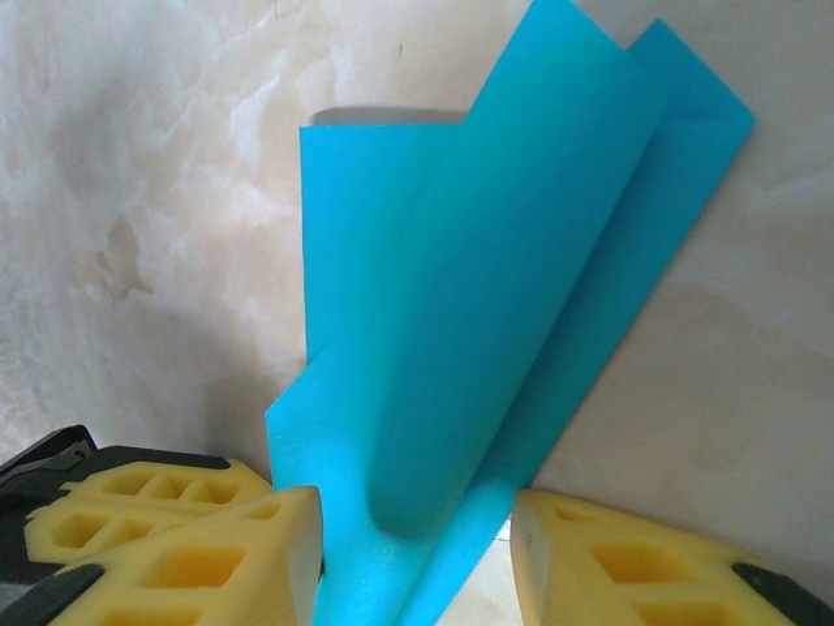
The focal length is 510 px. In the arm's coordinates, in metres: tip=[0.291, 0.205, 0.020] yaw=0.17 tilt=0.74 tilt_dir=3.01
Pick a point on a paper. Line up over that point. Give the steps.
Paper: pixel (495, 300)
Going straight down, the gripper lands at: (420, 512)
Error right in the image ≈ 0.015 m
Error up in the image ≈ 0.043 m
Image right, in the arm's axes = (cos(yaw), sin(yaw)) = (cos(0.17), sin(0.17)) = (0.986, 0.169)
Image up, in the arm's axes = (-sin(yaw), cos(yaw)) = (-0.169, 0.986)
Move = error right × image right + error up × image up = 0.015 × (0.986, 0.169) + 0.043 × (-0.169, 0.986) = (0.008, 0.045) m
Target = tip + move = (0.291, 0.205) + (0.008, 0.045) = (0.299, 0.250) m
Distance to move = √(0.008² + 0.045²) = 0.046 m
Lined up already (within 0.02 m)? 0.046 ≥ 0.02, so no
